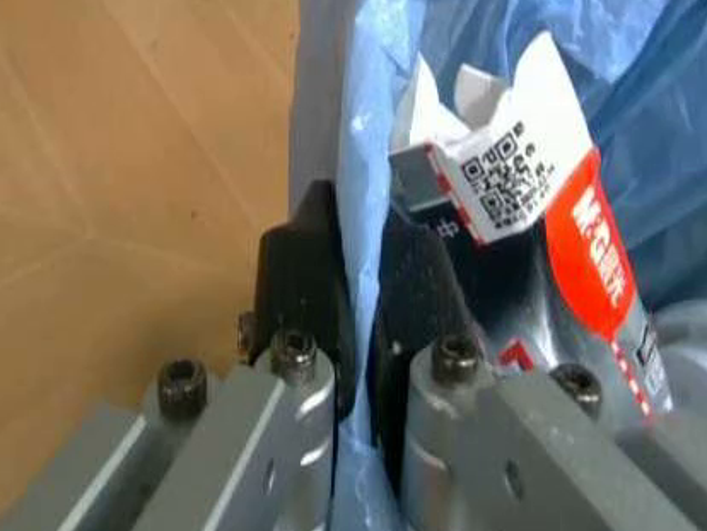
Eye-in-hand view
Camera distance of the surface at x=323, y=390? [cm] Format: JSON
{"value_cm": 9.1}

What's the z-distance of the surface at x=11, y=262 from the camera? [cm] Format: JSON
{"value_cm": 45.7}

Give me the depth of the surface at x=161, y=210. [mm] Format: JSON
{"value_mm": 527}

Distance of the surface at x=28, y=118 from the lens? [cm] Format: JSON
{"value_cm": 53.3}

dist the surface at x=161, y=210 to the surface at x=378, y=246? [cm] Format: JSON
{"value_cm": 46.2}

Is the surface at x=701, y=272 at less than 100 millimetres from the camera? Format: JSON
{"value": false}

